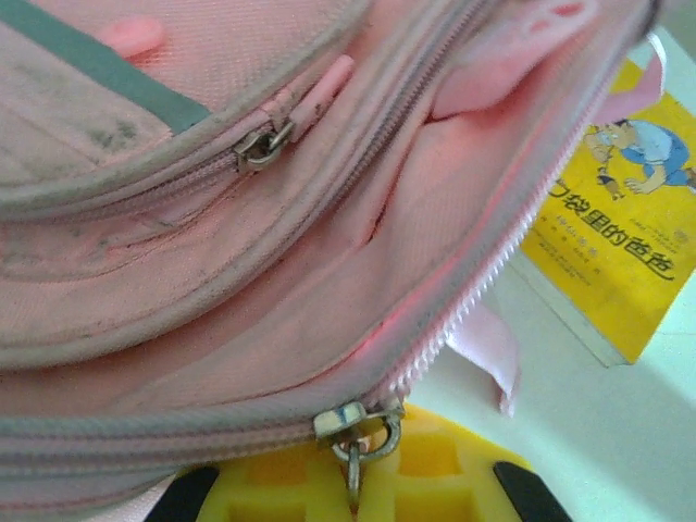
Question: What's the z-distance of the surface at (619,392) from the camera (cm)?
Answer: ~24.6 cm

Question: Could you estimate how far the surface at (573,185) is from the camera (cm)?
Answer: ~27.2 cm

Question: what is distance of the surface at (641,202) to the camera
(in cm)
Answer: ~28.1 cm

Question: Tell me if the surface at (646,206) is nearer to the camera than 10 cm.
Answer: no

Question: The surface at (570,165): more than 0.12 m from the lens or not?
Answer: yes

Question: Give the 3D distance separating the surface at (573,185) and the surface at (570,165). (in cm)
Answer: ~1.5 cm

